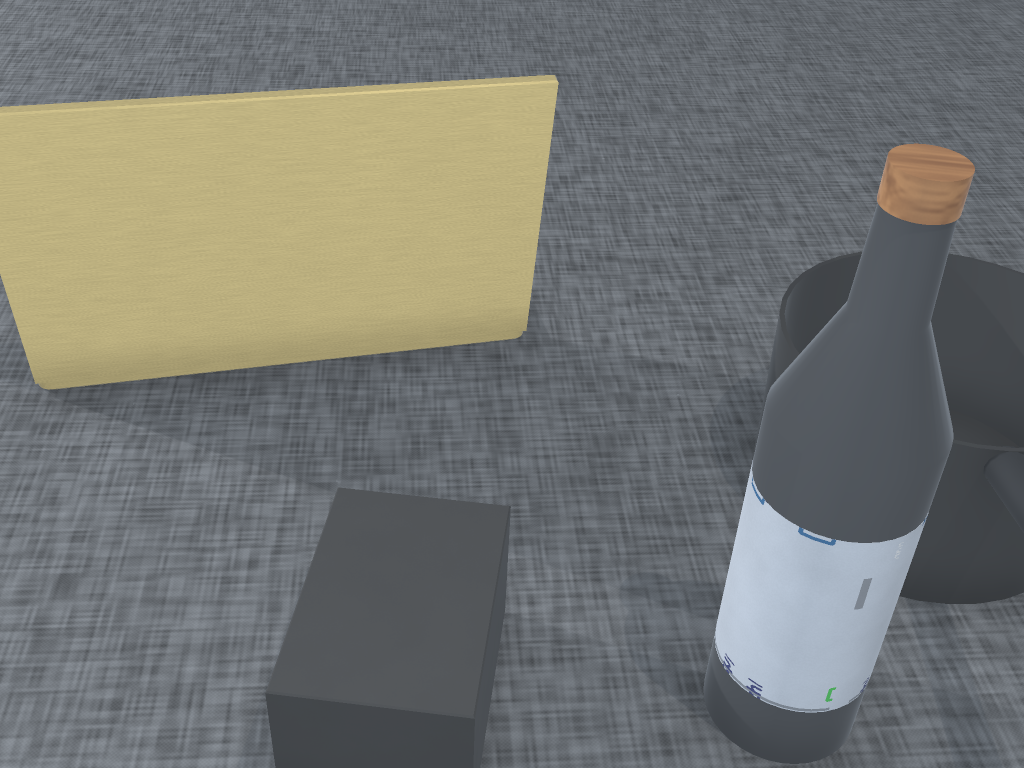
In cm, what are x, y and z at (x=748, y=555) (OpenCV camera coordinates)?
(10.5, 7.6, 50.8)

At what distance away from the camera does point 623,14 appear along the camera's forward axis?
140.5 centimetres

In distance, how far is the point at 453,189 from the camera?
72.1 centimetres

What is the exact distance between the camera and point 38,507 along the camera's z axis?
0.677 meters

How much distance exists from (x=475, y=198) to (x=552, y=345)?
0.146m

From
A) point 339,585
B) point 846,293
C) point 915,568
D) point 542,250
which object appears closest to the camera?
point 339,585

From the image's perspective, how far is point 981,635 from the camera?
627 mm

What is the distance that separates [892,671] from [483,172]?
376 mm

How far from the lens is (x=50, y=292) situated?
706 millimetres

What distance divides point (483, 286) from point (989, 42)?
905 millimetres

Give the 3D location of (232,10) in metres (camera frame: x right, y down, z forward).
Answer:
(-0.332, -0.443, 1.360)

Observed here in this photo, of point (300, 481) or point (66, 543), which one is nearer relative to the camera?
point (66, 543)

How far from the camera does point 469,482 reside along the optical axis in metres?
0.710

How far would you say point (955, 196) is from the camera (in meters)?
0.399

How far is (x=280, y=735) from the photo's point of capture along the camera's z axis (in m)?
0.499

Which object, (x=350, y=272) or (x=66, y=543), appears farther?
(x=350, y=272)

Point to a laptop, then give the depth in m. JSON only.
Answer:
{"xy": [270, 225], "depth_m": 0.708}

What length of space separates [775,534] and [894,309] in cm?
11.3
